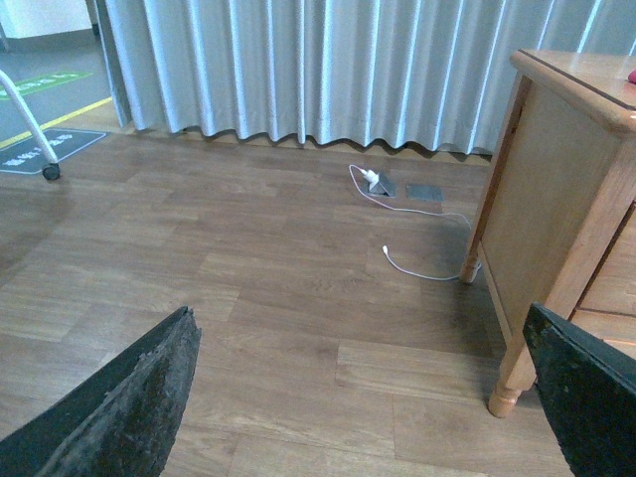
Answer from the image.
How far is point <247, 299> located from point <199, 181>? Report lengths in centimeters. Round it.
65 centimeters
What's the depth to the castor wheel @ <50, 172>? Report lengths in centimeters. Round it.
137 centimeters
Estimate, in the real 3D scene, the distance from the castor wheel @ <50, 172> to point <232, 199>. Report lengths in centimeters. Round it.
66 centimeters
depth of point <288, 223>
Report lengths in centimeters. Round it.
121 centimeters
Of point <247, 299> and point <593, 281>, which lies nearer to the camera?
point <593, 281>
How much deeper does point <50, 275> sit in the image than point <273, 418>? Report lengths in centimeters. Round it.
30 centimeters
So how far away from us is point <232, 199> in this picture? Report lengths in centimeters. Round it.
132 centimeters
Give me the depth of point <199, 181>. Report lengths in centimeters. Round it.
141 centimeters
